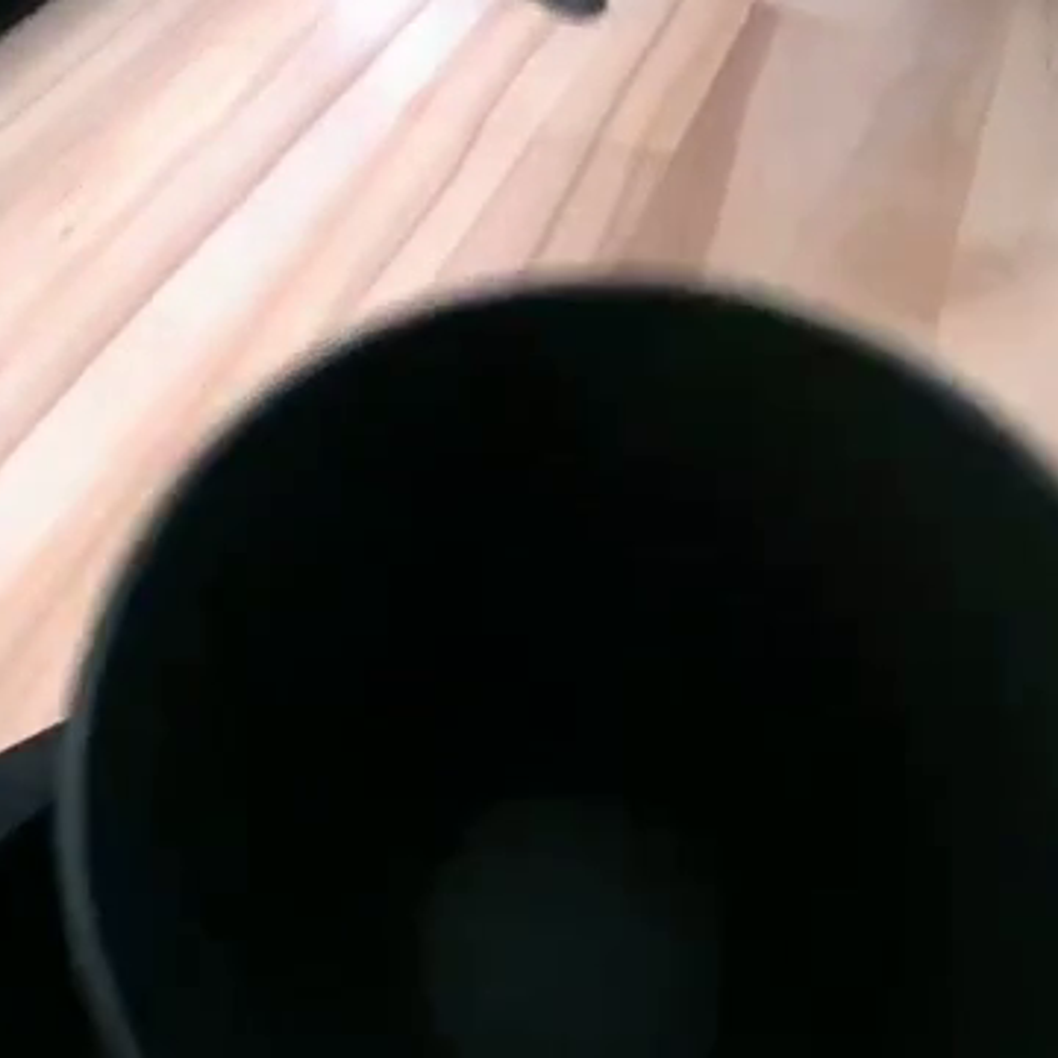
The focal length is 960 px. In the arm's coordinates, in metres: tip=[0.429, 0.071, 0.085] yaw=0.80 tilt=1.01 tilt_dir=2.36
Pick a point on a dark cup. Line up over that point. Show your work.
Dark cup: at (642, 724)
Where the gripper would land: (547, 874)
Offset right in the image ~ 0.013 m
Offset up in the image ~ 0.013 m
Image right, in the arm's axes = (cos(yaw), sin(yaw)) = (cos(0.80), sin(0.80)) = (0.697, 0.717)
Image up, in the arm's axes = (-sin(yaw), cos(yaw)) = (-0.717, 0.697)
Move = offset right * image right + offset up * image up = 0.013 * (0.697, 0.717) + 0.013 * (-0.717, 0.697) = (0.000, 0.018) m
Goal = tip + move = (0.429, 0.071) + (0.000, 0.018) = (0.429, 0.089) m
Distance to move = sqrt(0.000**2 + 0.018**2) = 0.018 m
Already lined up (within 0.02 m)? 0.018 < 0.02, so yes
